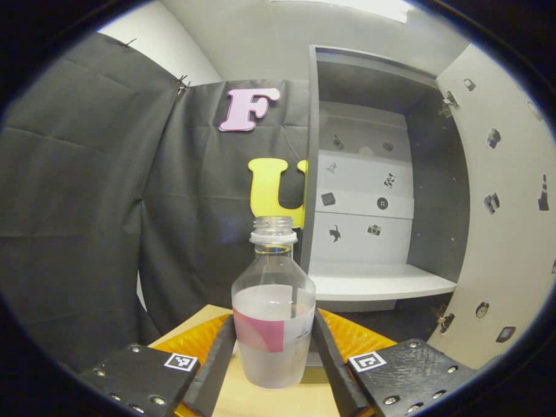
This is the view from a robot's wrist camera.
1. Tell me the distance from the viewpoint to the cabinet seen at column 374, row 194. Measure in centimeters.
approximately 62.3 centimeters
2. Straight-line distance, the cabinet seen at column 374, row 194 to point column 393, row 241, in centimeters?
approximately 20.1 centimeters
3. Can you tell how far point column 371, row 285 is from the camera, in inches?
approximately 14.6 inches
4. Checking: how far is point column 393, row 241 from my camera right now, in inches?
approximately 23.5 inches
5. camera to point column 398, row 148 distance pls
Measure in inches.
approximately 24.7 inches
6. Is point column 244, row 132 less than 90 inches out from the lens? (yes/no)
yes
